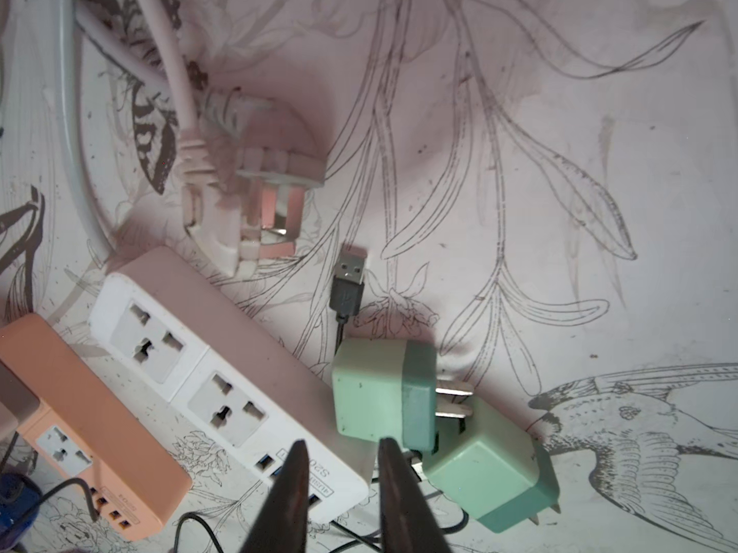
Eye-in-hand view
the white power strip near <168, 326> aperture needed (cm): 5.7
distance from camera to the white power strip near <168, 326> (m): 0.161
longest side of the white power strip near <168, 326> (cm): 15.6
